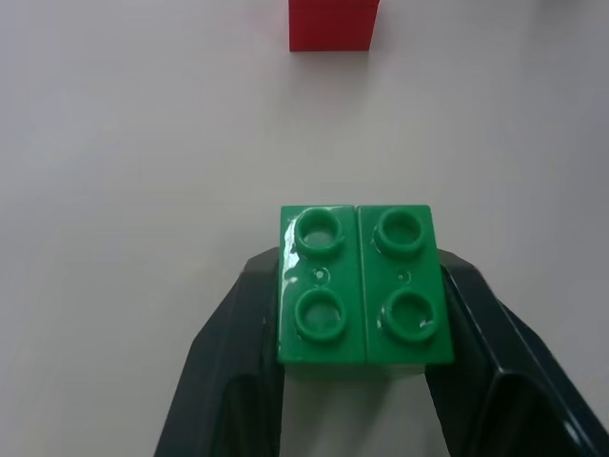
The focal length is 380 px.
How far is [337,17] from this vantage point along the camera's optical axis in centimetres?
13.6

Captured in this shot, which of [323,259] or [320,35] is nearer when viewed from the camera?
[323,259]

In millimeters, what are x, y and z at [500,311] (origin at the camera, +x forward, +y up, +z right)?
(65, -14, 34)

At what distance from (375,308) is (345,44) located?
4.52 inches

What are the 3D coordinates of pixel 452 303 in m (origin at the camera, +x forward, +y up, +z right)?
(0.071, -0.014, 0.028)

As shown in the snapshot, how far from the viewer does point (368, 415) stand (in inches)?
3.44

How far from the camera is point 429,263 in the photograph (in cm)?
7.3

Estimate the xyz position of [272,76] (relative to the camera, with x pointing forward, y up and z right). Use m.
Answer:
(0.142, 0.058, -0.012)

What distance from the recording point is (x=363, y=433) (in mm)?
86

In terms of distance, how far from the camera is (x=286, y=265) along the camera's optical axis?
74 millimetres

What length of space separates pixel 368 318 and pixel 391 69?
4.32 inches

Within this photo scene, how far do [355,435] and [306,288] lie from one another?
40 millimetres

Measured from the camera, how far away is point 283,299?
72 mm

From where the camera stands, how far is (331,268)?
0.241 feet

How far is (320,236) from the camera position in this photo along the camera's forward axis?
78mm

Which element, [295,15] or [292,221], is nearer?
[292,221]

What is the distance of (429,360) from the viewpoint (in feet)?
0.219

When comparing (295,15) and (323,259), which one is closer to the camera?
(323,259)

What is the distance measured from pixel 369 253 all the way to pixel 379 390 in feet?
0.122
